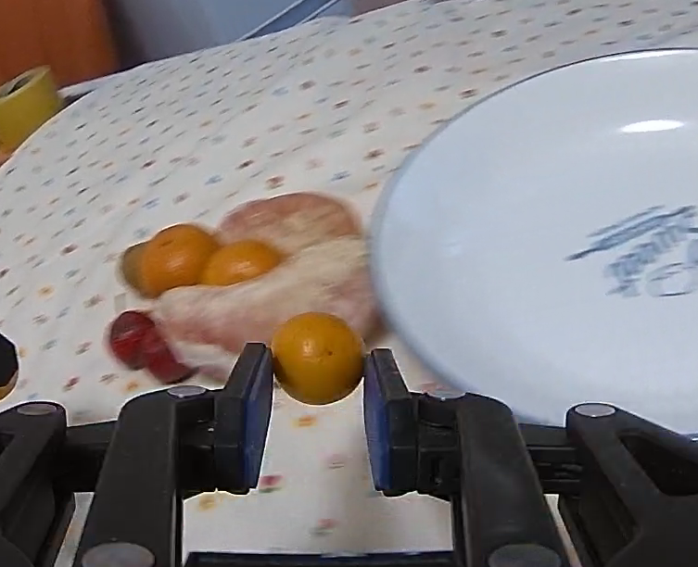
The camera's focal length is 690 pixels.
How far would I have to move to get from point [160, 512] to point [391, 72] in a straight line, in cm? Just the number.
40.1
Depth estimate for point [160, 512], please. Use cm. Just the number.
6.8
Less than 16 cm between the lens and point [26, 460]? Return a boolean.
true
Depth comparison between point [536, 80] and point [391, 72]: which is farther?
point [391, 72]
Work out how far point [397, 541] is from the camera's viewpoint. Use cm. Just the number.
19.6
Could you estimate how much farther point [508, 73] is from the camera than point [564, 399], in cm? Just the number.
18.6
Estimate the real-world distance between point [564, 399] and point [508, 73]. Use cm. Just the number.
24.6
